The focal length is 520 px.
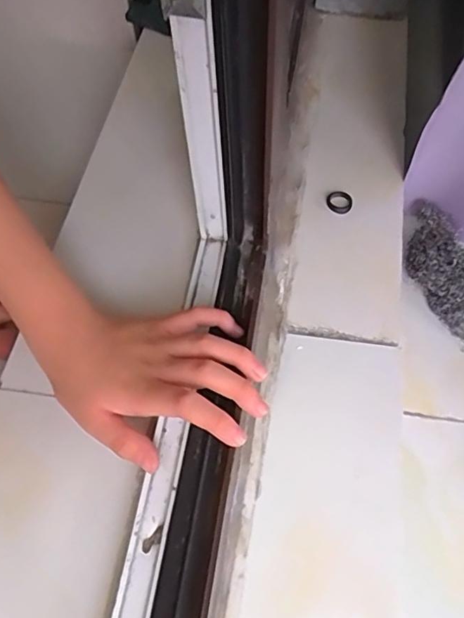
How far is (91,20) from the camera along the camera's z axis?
0.592 meters

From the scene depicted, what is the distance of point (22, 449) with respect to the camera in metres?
0.349

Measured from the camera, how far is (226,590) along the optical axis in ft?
1.006

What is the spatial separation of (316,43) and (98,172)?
28.0cm

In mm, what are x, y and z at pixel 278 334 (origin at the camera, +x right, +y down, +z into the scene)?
(35, 19, 389)

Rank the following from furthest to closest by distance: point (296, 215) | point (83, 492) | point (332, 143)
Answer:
point (332, 143), point (296, 215), point (83, 492)

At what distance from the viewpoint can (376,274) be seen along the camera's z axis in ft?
1.341

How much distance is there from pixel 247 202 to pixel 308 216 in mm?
98

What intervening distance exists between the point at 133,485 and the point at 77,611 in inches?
2.88

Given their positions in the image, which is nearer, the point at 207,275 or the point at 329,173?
the point at 207,275

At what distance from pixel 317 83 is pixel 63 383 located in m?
0.381

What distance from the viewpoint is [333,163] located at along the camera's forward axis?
0.477m

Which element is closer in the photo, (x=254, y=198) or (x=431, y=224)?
(x=254, y=198)

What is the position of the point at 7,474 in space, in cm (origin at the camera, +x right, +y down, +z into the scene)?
(-14.1, 10.4, 34.1)

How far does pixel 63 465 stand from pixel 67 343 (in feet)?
0.254

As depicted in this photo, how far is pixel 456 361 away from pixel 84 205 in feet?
1.161

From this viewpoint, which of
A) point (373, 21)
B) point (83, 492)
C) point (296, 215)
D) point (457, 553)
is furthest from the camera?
point (373, 21)

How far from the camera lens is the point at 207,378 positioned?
0.317 metres

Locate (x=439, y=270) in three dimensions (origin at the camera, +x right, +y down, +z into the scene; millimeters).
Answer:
(190, -36, 467)

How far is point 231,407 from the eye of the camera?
317mm

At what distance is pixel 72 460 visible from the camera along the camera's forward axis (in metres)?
0.344

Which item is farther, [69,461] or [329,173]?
[329,173]

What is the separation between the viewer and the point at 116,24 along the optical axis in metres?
0.591
